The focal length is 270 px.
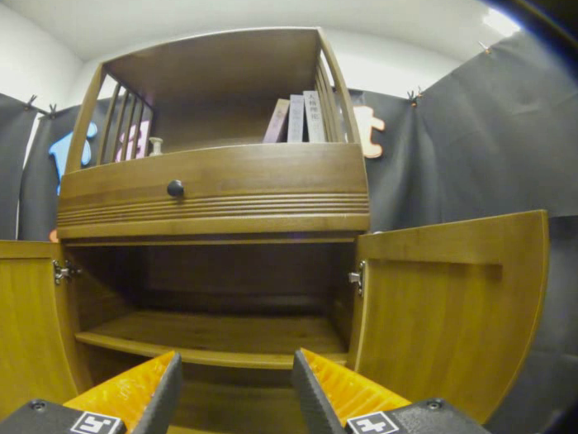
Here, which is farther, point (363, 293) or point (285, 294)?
point (285, 294)

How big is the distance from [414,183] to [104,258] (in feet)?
3.881

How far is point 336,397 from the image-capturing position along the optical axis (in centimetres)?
8.8

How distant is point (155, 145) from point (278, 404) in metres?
1.001

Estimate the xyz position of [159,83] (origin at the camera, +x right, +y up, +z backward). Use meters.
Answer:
(-0.361, 0.487, -0.653)

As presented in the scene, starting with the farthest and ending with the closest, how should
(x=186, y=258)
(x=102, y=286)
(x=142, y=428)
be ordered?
(x=186, y=258)
(x=102, y=286)
(x=142, y=428)

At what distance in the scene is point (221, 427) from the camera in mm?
483

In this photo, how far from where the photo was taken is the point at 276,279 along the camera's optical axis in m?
0.697

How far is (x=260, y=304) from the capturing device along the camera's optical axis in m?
0.679

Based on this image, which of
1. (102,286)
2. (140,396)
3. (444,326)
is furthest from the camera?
(102,286)

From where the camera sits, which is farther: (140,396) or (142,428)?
(140,396)

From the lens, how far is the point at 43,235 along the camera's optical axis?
27.47 inches

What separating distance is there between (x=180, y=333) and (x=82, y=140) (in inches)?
20.33

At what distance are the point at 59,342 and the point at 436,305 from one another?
1.878 ft

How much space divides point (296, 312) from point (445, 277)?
556mm

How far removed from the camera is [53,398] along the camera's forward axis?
0.711 ft

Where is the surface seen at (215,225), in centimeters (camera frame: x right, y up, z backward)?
(-9.9, -1.2, -35.3)

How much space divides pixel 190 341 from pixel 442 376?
44.8cm

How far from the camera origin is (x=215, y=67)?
2.063ft

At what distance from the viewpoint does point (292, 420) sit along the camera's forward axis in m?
0.550

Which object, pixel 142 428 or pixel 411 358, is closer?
pixel 142 428

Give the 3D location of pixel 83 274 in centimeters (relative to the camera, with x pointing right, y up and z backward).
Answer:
(-40.1, -11.7, -39.7)

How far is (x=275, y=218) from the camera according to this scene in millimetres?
360
